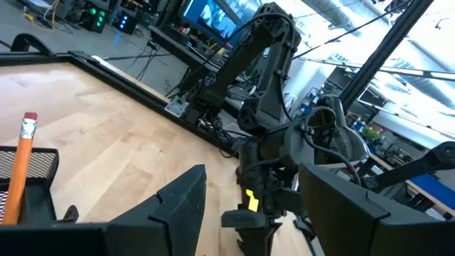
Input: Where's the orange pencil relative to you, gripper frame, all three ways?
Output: I'd say 5.8 in to the left, 0.4 in up and 2.1 in forward.
